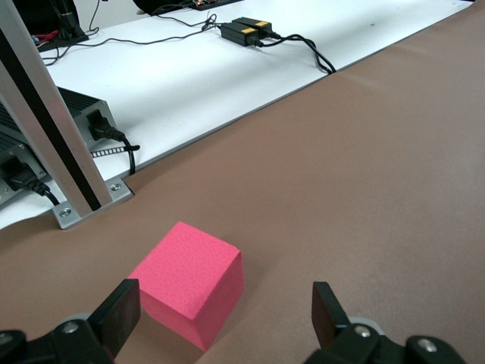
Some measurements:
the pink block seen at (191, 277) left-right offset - left by 2.7 cm
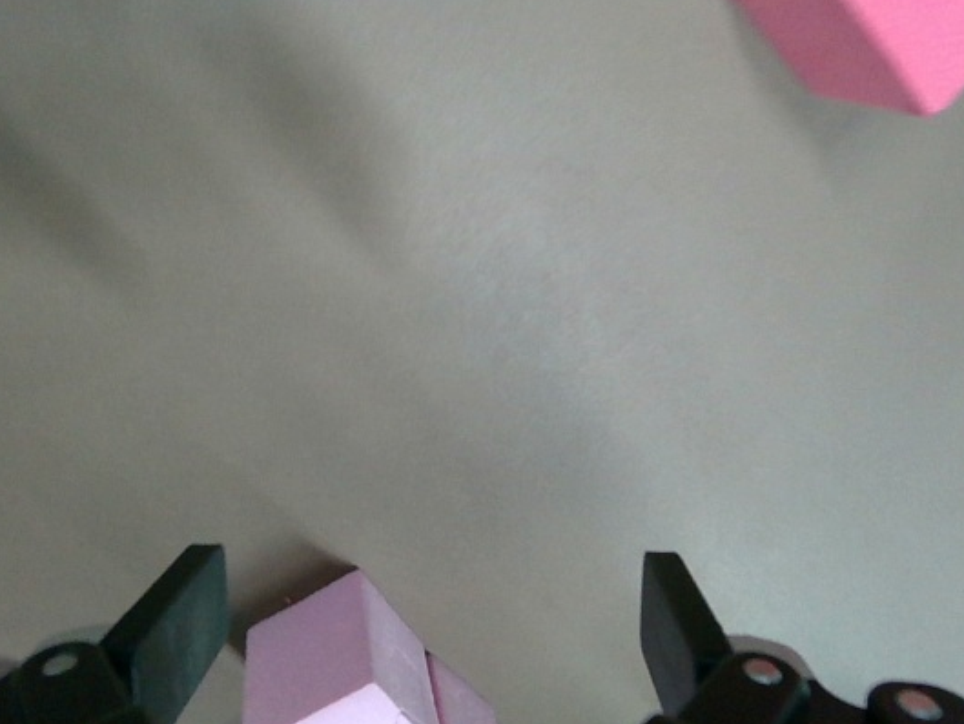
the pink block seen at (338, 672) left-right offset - left by 4.4 cm
